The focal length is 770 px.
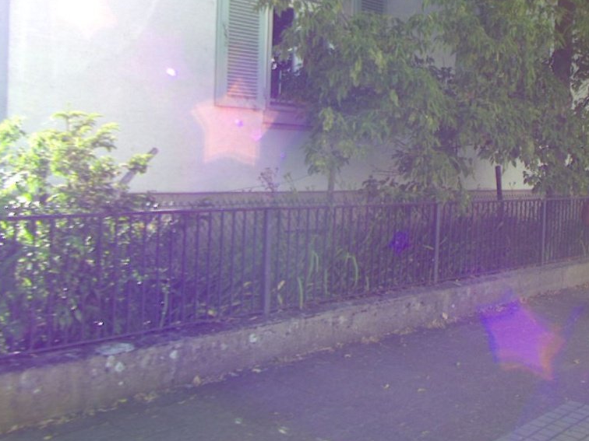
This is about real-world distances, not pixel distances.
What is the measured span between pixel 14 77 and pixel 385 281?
11.7 ft

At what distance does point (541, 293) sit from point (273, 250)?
3713 mm

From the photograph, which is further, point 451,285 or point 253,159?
point 253,159

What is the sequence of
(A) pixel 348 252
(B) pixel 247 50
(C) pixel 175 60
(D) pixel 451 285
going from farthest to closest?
(B) pixel 247 50, (C) pixel 175 60, (D) pixel 451 285, (A) pixel 348 252

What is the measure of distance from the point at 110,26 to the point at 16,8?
2.95ft

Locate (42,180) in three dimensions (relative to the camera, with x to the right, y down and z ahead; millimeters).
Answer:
(-1529, -241, 4718)

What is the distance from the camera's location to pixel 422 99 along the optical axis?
686cm

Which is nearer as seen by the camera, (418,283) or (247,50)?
(418,283)

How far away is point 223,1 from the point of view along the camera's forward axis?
25.9ft

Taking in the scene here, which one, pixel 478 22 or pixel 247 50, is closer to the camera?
pixel 478 22

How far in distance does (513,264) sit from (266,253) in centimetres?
366

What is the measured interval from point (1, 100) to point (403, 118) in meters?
3.51

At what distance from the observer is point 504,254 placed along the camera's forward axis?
8.25m

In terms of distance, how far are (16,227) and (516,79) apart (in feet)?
16.8

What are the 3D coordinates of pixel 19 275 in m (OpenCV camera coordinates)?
(-1.42, 0.27, 4.06)

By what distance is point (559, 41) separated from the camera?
9.02 metres

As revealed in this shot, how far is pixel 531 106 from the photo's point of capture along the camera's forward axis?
7828 millimetres

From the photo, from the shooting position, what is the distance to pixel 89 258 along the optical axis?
14.4ft

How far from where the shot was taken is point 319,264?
6.02 meters

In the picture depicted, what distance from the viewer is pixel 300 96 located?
27.2 feet

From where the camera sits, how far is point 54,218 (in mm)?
4209

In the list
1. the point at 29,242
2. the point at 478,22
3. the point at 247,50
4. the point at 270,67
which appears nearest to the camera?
the point at 29,242

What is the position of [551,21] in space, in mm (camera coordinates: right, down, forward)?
(2475, -1846, 7296)
